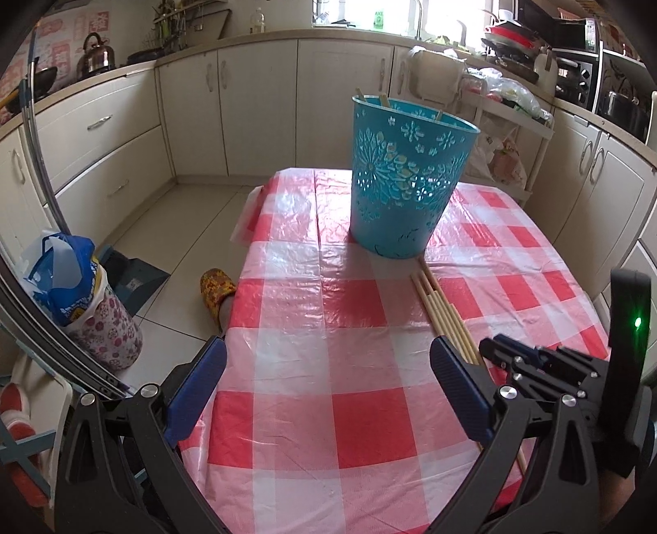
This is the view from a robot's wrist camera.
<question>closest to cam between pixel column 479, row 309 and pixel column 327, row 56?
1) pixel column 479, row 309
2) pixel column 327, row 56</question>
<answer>1</answer>
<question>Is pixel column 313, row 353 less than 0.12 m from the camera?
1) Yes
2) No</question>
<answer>2</answer>
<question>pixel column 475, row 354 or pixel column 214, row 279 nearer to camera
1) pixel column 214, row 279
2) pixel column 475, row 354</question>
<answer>2</answer>
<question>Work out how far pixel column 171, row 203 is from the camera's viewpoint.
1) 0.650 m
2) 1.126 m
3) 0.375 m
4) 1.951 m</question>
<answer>2</answer>
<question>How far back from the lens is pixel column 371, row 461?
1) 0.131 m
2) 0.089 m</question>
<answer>1</answer>
